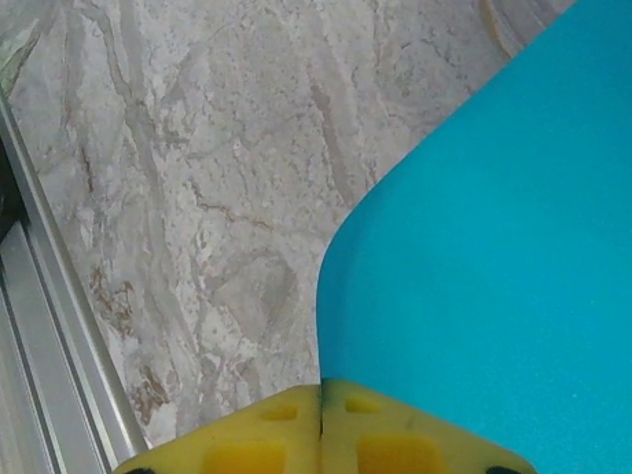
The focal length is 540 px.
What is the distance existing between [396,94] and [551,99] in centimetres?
4.6

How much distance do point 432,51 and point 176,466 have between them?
130 mm

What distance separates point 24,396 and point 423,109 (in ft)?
0.717

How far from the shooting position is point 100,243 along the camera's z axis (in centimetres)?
23.1

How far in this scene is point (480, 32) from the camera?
0.477 feet

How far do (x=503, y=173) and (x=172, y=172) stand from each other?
13.1 centimetres

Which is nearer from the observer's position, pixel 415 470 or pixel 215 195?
pixel 415 470

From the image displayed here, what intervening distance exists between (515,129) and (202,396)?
0.428 ft

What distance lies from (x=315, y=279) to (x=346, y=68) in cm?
6.8

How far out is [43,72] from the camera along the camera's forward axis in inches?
11.28

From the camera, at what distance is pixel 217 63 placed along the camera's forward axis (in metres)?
0.206

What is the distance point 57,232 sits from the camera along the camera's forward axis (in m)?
0.252

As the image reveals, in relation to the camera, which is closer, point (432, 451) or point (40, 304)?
point (432, 451)

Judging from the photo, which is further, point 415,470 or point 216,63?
point 216,63

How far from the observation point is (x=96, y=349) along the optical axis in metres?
0.222

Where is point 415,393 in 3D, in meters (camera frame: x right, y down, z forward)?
(0.025, 0.039, 0.137)

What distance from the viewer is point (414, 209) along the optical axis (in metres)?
0.144

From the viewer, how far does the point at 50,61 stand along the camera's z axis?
0.283m

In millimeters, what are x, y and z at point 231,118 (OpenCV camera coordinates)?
(-31, -44, 197)

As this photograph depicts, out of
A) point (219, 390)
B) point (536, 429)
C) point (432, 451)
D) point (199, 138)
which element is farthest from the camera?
point (199, 138)

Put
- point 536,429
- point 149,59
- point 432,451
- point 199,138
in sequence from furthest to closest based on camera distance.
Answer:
point 149,59, point 199,138, point 536,429, point 432,451

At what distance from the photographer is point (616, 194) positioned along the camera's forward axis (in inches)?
4.57

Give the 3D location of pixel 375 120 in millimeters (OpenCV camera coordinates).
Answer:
(18, -35, 161)
